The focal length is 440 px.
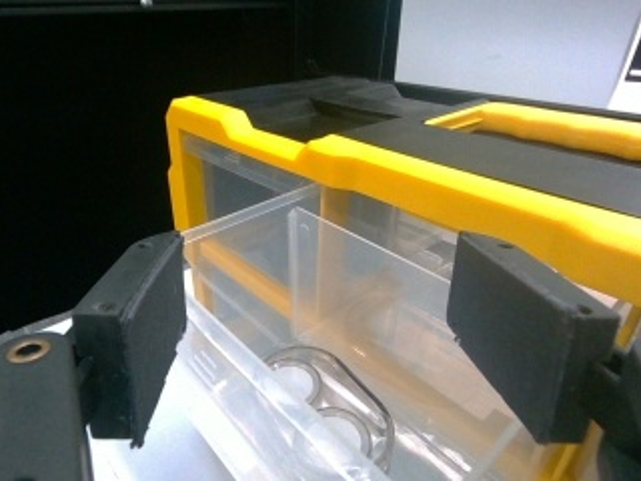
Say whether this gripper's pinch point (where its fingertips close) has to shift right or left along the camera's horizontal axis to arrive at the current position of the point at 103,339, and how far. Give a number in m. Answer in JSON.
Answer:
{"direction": "left", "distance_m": 0.032}

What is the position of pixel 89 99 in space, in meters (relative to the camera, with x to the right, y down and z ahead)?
(-0.598, -0.366, 1.068)

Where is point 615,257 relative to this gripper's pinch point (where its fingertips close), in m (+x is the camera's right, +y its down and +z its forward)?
(0.078, -0.002, 0.006)

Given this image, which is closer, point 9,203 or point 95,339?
point 95,339

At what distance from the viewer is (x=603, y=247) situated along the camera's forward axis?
0.121 meters

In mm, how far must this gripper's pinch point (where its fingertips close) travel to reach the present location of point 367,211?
88

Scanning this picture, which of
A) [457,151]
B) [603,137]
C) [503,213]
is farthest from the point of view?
[603,137]

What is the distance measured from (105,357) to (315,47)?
1577mm

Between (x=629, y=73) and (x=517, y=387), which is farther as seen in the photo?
(x=629, y=73)

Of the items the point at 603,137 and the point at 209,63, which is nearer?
the point at 603,137

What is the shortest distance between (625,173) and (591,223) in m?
0.051

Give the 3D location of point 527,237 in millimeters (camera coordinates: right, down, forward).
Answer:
(62, -1, 137)

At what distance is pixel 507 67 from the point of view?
1.514 metres

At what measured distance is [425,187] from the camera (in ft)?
0.514

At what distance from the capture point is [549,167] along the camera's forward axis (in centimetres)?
16.3

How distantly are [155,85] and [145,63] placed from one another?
0.064 m

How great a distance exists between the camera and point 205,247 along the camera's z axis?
170 millimetres

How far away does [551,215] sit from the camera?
0.430 feet

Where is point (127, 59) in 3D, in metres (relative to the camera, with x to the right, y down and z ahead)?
(-0.508, -0.477, 1.095)

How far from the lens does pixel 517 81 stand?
1.522 metres

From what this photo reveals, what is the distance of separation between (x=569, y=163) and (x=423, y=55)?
5.339 ft

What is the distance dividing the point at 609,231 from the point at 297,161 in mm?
118

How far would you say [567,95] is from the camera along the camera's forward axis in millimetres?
1474

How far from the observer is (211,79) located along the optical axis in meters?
1.288

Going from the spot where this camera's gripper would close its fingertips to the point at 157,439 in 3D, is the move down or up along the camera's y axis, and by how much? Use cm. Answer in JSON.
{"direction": "down", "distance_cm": 18.6}

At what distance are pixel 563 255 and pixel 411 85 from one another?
3.684 feet

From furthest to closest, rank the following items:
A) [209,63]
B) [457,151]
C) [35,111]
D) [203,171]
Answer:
[209,63]
[35,111]
[203,171]
[457,151]
